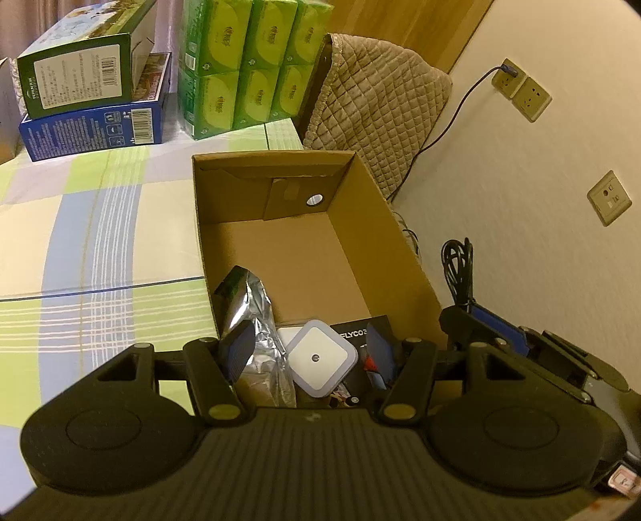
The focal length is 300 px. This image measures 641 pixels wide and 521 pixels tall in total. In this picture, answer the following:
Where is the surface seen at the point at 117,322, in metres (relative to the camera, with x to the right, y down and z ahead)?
(-0.237, 0.082, 0.301)

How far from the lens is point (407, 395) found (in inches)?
2.62

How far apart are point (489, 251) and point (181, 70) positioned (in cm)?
81.6

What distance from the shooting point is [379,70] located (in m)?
0.601

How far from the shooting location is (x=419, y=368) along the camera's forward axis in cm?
8.0

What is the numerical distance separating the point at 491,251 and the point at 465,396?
30.65 inches

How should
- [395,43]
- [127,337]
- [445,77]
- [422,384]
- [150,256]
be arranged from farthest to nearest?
[445,77] → [395,43] → [150,256] → [127,337] → [422,384]

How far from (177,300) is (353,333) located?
0.216m

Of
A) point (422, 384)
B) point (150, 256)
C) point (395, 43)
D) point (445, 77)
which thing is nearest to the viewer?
point (422, 384)

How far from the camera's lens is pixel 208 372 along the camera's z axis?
0.254ft

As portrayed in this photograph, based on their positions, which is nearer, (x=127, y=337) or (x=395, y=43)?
(x=127, y=337)

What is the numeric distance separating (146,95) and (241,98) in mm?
171

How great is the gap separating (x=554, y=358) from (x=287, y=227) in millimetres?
379

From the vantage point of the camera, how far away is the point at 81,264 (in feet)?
1.034

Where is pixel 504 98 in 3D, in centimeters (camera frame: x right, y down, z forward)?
(48.3, -39.6, 56.8)

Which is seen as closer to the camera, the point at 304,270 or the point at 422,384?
the point at 422,384

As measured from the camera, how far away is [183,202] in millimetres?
415

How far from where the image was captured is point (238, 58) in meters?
0.397

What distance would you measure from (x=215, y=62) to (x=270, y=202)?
0.807ft

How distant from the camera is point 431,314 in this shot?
11.66 inches

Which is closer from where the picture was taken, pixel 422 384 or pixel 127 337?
pixel 422 384

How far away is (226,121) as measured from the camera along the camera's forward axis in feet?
1.625

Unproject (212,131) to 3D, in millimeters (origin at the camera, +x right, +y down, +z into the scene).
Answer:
(-183, -225, 494)
